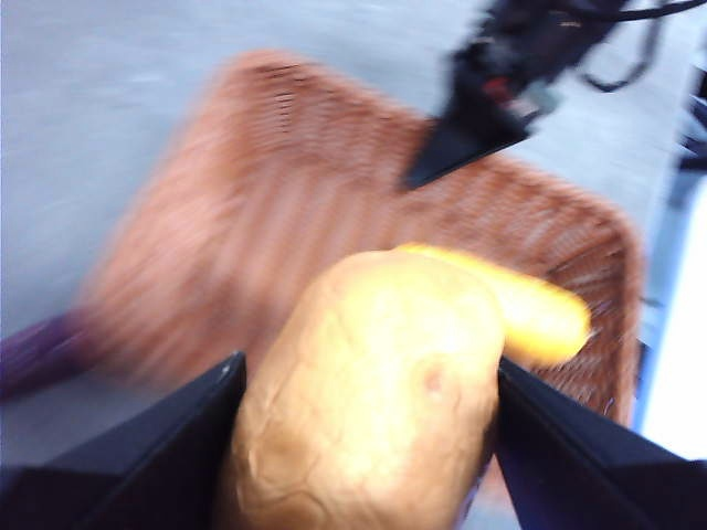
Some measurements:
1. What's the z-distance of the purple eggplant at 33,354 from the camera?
32.8 cm
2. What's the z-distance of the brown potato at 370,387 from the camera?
10.1 cm
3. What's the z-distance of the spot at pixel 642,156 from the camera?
50.5 cm
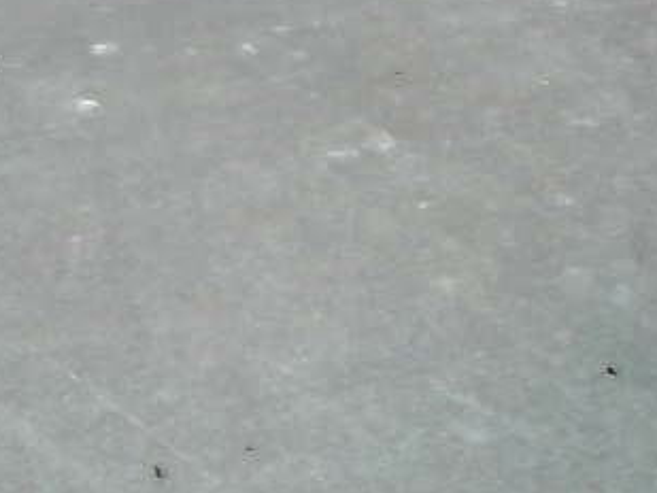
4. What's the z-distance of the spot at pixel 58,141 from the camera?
45.1 cm
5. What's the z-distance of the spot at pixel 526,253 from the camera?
37.4 cm
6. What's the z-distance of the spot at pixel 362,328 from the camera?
33.5 cm
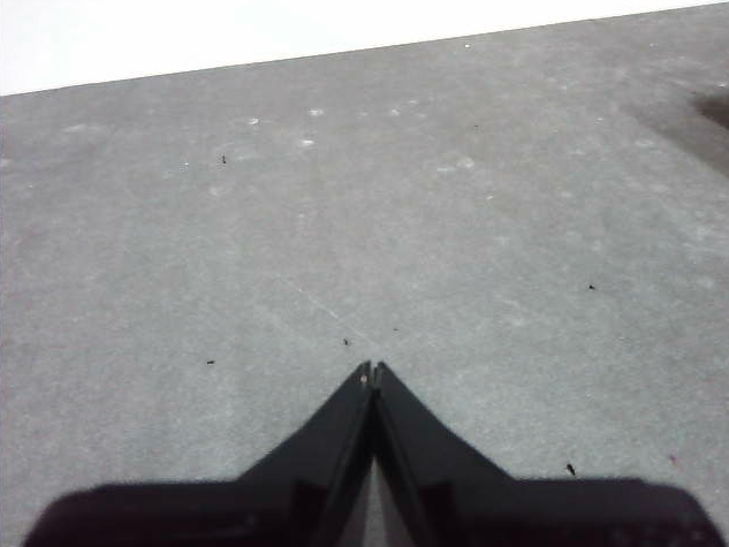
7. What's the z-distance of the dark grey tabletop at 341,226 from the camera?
37.4 cm
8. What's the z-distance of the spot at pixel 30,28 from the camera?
60.7 cm
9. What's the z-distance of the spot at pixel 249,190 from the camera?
42.4 cm
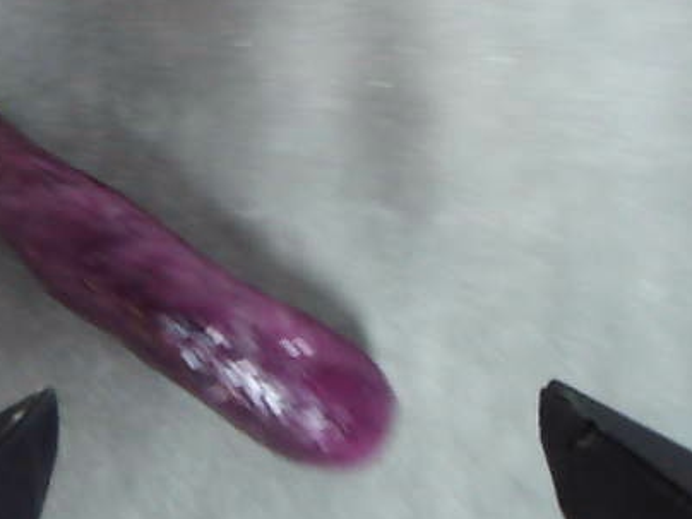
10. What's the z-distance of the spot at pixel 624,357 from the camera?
29.3 cm
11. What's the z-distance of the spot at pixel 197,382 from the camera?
20.8 cm
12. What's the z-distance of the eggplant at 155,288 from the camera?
20.4 cm
